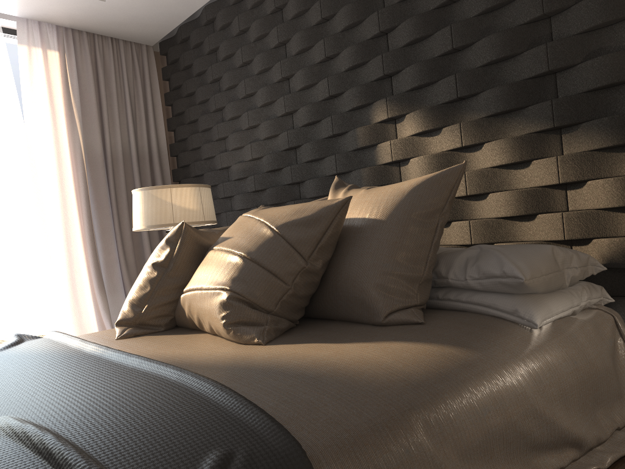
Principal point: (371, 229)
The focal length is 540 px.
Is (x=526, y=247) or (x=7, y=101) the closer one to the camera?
(x=526, y=247)

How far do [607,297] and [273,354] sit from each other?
1110mm

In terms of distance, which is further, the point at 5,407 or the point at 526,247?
the point at 526,247

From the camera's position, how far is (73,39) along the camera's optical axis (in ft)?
12.6

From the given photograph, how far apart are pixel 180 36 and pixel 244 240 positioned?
9.45ft

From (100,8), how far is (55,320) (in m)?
2.09

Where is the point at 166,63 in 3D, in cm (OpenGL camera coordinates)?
(-161, 130, -422)

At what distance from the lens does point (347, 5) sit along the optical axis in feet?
8.54

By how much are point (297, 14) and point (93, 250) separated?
2152mm

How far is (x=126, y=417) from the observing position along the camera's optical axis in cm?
93

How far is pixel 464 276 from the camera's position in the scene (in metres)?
1.69

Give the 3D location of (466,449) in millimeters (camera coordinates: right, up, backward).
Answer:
(190, -443, -1082)

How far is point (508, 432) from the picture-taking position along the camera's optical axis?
1.18 m

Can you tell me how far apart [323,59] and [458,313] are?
1.70 m

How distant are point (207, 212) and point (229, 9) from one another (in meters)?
1.36

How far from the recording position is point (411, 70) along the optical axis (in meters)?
2.34

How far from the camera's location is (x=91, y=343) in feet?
5.20

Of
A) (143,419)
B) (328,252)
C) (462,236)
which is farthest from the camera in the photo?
(462,236)

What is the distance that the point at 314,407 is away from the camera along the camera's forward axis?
101cm

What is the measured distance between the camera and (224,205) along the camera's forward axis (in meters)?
3.71

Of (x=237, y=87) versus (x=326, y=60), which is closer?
(x=326, y=60)

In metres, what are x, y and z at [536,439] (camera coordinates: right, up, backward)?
(0.38, -0.49, -1.24)

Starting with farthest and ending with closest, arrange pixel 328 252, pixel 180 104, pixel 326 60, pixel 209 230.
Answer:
pixel 180 104, pixel 326 60, pixel 209 230, pixel 328 252
